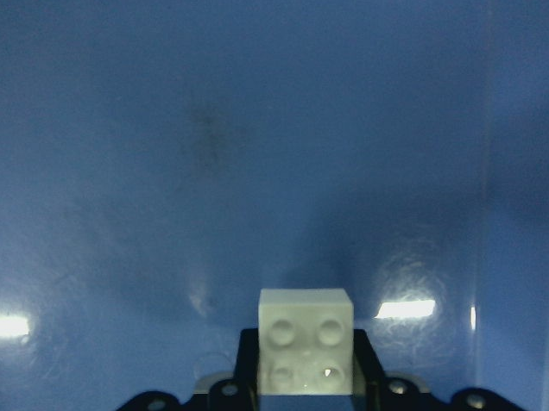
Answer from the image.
the surface at [259, 108] z distance from camera - 6 inches
the surface at [322, 398] z distance from camera - 6 inches
the surface at [129, 387] z distance from camera - 6 inches
the surface at [319, 194] z distance from camera - 6 inches
the surface at [14, 121] z distance from camera - 6 inches
the surface at [73, 159] z distance from camera - 6 inches
